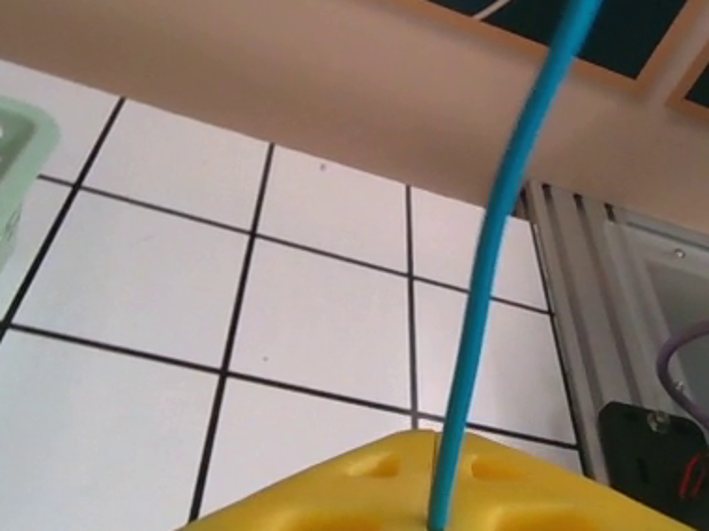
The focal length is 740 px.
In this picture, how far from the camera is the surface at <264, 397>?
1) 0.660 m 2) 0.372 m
2) 0.372 m

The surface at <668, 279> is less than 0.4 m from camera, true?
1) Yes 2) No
2) No

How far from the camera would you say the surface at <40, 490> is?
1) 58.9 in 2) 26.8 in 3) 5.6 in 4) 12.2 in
4) 12.2 in

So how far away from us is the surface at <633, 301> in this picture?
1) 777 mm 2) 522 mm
2) 522 mm

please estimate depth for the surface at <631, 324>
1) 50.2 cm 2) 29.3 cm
1) 50.2 cm

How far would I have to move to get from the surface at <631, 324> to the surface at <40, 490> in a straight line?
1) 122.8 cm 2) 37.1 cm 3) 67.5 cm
2) 37.1 cm

